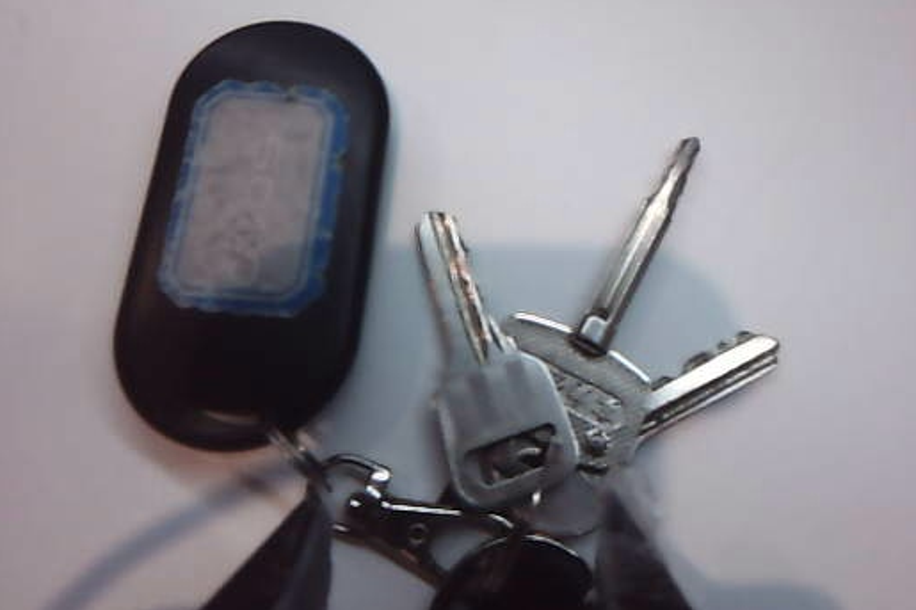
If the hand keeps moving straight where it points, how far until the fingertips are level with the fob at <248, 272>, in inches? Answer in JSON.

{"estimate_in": 1.3}

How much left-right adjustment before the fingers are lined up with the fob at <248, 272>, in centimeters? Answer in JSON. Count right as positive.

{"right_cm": -3.6}

